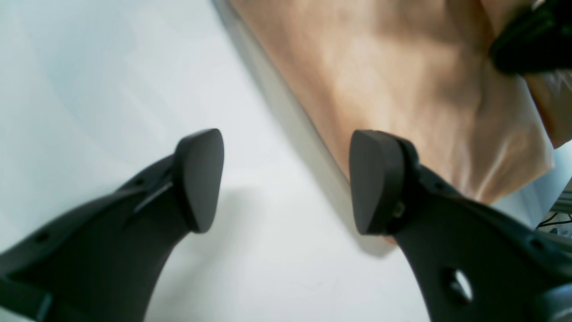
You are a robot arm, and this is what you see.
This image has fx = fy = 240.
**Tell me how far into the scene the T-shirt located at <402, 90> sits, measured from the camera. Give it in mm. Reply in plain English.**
Measured from the camera, the T-shirt located at <402, 90> is 157 millimeters away.

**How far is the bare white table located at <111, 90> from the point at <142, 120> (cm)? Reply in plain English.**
A straight line from the bare white table located at <111, 90> to the point at <142, 120> would be 2.5 centimeters long.

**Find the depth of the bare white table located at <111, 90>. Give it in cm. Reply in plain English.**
Along the camera's viewing axis, the bare white table located at <111, 90> is 14.4 centimeters out.

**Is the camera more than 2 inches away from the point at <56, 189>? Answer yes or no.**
yes

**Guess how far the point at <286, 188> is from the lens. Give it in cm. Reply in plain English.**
The distance between the lens and the point at <286, 188> is 15.9 centimeters.

